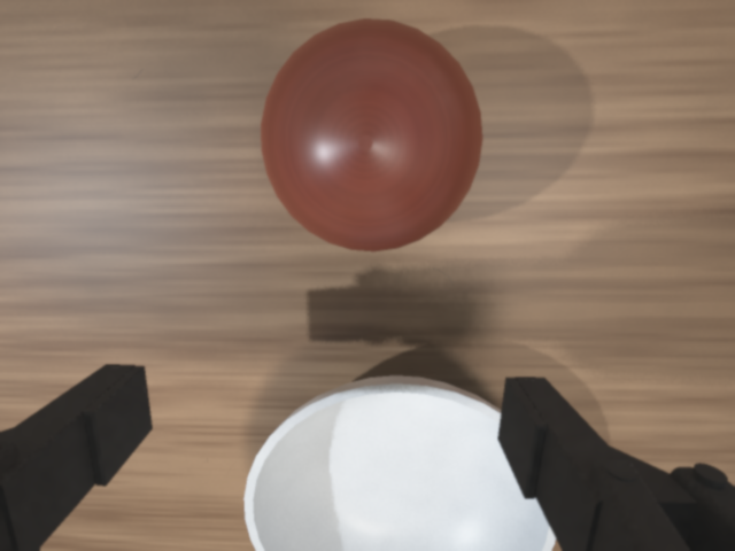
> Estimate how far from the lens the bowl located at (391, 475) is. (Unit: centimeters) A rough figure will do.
17 cm
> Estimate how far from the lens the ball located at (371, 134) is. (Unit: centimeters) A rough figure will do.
8 cm
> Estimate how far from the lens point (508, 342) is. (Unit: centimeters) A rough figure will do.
15 cm
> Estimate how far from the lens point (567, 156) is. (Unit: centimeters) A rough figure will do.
13 cm
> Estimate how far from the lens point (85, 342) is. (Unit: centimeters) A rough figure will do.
16 cm
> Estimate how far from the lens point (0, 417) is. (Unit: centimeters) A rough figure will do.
17 cm
